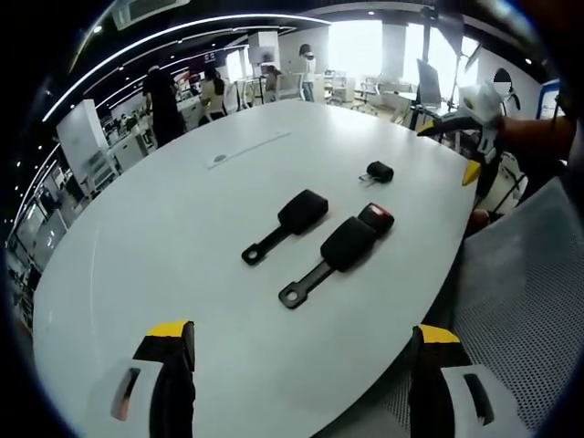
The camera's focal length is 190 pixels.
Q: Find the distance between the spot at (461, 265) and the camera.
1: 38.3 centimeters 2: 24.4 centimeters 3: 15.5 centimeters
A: 2
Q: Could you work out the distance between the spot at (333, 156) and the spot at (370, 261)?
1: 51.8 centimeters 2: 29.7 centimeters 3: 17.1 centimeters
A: 2
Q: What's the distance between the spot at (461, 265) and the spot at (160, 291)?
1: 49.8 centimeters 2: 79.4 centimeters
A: 1
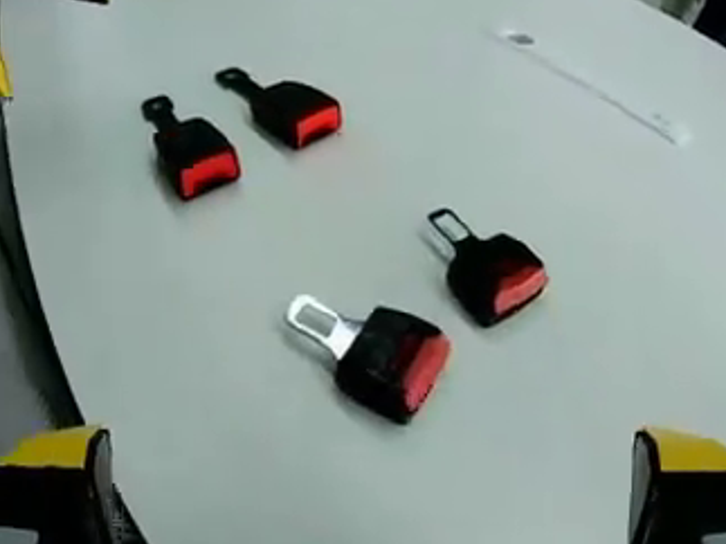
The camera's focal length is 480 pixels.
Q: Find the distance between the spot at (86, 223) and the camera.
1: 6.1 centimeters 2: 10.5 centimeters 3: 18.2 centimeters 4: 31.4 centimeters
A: 4
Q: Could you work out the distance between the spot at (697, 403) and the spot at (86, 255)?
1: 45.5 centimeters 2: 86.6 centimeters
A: 1
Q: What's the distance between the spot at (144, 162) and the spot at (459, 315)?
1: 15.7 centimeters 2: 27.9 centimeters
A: 2
